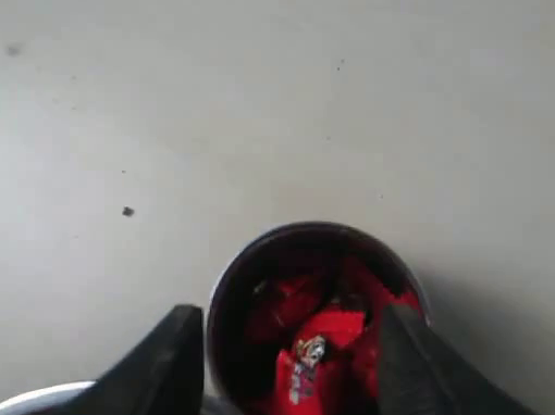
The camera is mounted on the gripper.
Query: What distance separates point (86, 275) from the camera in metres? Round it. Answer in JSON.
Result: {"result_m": 0.25}
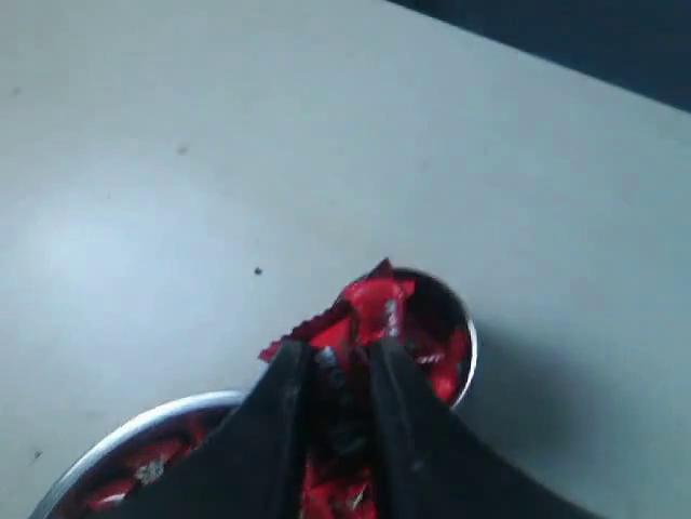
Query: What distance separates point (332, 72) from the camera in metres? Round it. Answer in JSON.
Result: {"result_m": 0.37}
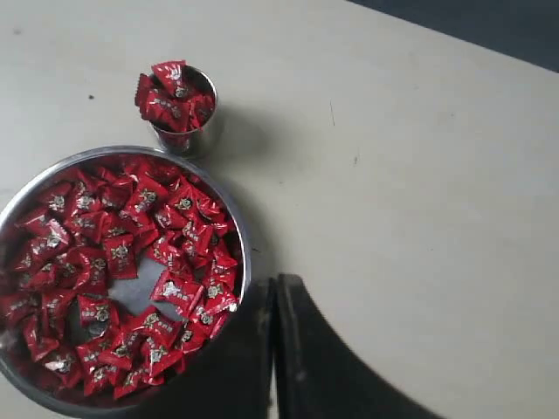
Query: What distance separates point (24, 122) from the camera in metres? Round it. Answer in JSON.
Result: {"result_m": 0.44}
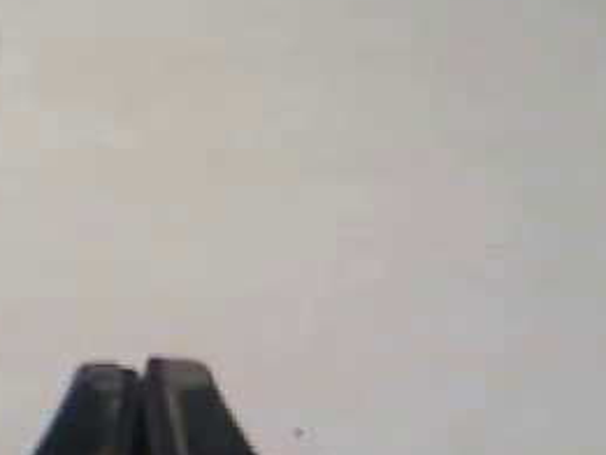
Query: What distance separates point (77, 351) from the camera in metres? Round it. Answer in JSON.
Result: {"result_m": 0.37}
